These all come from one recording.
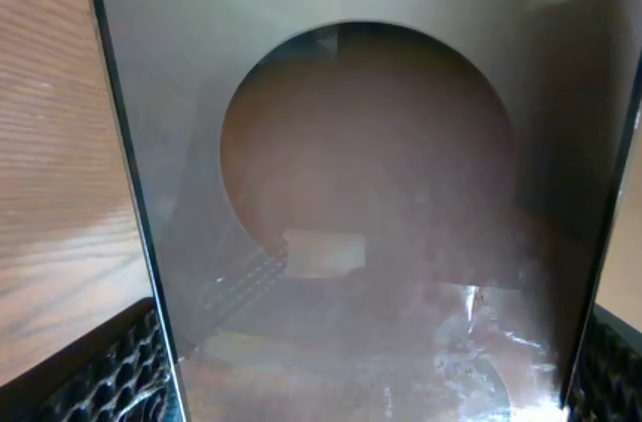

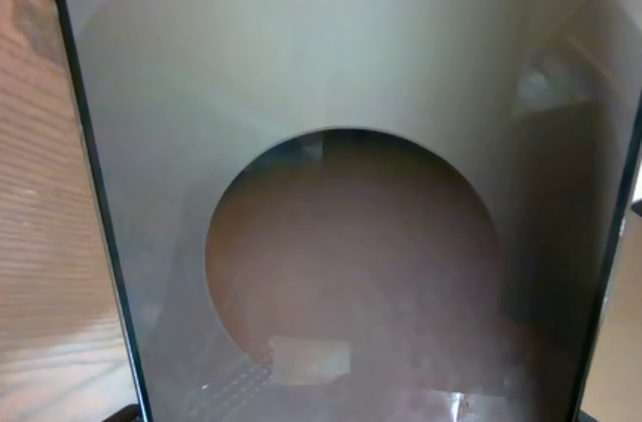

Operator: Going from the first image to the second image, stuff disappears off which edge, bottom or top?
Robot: bottom
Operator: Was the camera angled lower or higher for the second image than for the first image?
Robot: higher
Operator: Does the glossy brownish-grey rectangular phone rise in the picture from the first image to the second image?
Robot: no
